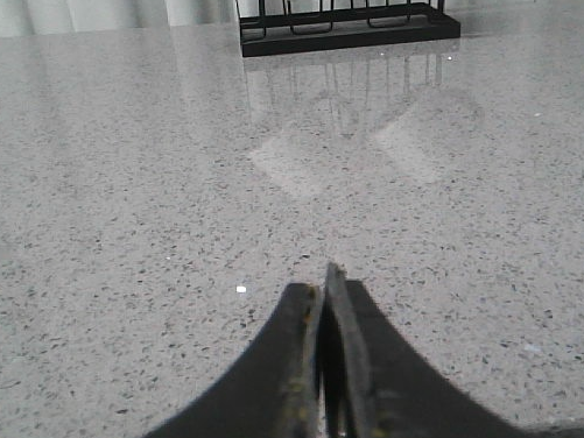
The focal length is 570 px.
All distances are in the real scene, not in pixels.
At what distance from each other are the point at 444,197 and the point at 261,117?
0.17 meters

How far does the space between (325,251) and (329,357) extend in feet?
0.49

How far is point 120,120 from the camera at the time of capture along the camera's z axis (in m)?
0.43

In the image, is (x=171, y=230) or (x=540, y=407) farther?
(x=171, y=230)

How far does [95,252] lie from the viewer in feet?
0.91

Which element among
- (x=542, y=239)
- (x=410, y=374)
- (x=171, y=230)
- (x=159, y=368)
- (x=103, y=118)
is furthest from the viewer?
(x=103, y=118)

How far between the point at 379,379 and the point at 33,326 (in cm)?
19.2

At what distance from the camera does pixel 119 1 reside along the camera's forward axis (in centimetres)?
71.6

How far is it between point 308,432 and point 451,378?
13.1 cm

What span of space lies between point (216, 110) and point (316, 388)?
1.212 feet

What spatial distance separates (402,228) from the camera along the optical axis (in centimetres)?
27.1

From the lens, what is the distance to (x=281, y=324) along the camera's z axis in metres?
0.10

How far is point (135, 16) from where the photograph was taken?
0.73 m

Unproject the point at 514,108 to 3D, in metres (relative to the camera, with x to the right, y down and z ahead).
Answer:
(0.158, -0.078, 0.395)

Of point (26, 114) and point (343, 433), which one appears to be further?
point (26, 114)

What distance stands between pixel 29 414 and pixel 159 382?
0.04 metres

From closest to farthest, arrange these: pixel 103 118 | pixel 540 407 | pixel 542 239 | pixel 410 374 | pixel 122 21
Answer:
pixel 410 374 → pixel 540 407 → pixel 542 239 → pixel 103 118 → pixel 122 21

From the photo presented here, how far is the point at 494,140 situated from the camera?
1.151 feet

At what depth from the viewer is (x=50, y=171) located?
14.24 inches

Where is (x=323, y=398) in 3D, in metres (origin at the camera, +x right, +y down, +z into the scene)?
(0.006, 0.034, 0.111)

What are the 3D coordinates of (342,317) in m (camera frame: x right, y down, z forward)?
(0.009, 0.017, 0.101)

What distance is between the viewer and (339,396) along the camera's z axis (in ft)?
0.32

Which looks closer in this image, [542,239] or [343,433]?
[343,433]
